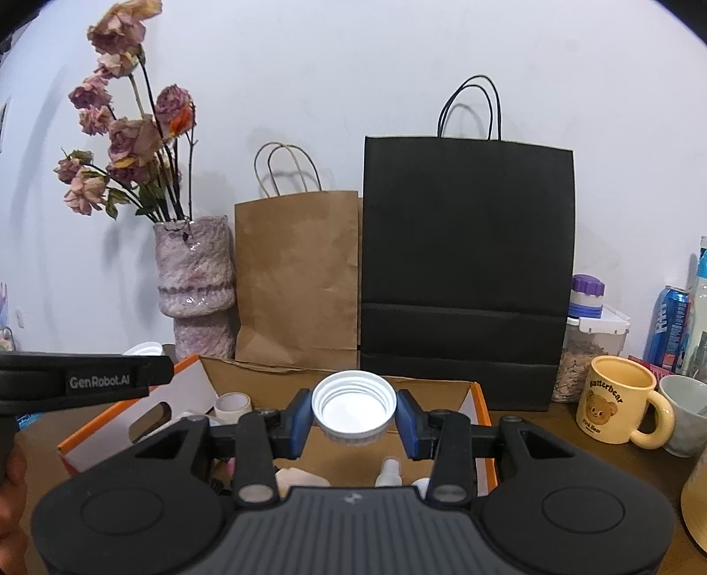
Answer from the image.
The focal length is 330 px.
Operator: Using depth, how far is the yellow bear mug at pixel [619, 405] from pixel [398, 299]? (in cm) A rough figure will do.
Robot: 30 cm.
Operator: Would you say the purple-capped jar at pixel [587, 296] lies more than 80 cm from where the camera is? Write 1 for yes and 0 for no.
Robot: 0
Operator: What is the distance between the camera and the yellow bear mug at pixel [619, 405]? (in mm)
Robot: 269 mm.
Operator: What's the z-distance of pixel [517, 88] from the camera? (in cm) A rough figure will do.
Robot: 36 cm.
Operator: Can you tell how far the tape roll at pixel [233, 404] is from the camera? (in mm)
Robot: 367 mm.
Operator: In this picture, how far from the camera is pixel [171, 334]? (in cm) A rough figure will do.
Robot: 63 cm.
